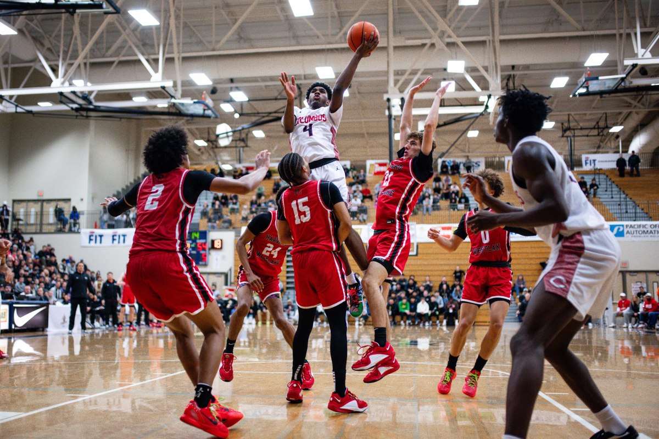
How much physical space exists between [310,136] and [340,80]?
606 mm

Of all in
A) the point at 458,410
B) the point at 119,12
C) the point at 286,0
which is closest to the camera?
the point at 458,410

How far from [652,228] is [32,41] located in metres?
25.6

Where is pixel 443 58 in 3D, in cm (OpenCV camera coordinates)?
(439, -622, 2108)

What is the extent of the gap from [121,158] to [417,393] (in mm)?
29089

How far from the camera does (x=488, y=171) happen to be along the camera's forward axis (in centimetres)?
574

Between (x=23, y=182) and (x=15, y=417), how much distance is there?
2773 cm

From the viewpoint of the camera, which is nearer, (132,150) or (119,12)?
(119,12)

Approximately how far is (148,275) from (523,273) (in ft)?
74.9

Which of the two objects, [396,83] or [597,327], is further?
[396,83]

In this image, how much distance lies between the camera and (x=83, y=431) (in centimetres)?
349

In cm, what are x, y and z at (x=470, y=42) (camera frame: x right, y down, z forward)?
(559, -702, 2167)

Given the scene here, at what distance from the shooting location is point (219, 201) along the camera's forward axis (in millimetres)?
28688

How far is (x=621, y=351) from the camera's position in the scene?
9.84 meters

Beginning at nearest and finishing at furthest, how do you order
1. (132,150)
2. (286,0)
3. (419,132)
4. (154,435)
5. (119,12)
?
(154,435) < (419,132) < (119,12) < (286,0) < (132,150)

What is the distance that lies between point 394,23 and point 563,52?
21.2 ft

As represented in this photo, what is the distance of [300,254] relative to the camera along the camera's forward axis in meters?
4.44

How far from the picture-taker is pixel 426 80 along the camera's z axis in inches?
222

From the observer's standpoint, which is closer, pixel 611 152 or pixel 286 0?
pixel 286 0

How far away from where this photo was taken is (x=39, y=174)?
27.9 metres

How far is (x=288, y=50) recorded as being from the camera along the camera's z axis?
21.4m

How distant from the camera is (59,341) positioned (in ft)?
40.3

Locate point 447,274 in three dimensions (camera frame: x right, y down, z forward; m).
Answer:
(5.26, 2.45, 24.28)
